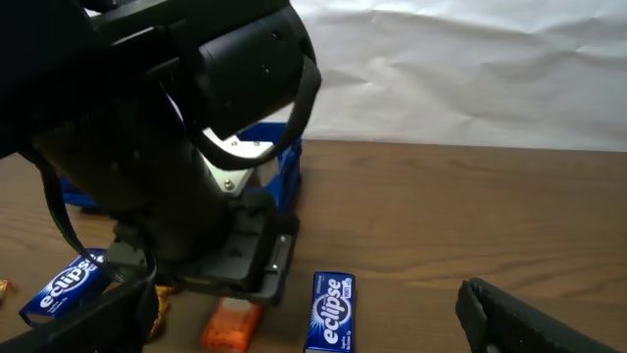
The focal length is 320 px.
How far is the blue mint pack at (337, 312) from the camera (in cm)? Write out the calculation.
Actual size ≈ 3.5 cm
Edges: (310, 312), (353, 312)
Apparent size = 353 - 310 = 43 px
Distance = focal length * actual size / apparent size = 320 * 3.5 / 43 = 26.0 cm
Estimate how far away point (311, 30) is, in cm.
52.7
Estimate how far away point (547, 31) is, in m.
0.49
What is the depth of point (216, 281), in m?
0.18
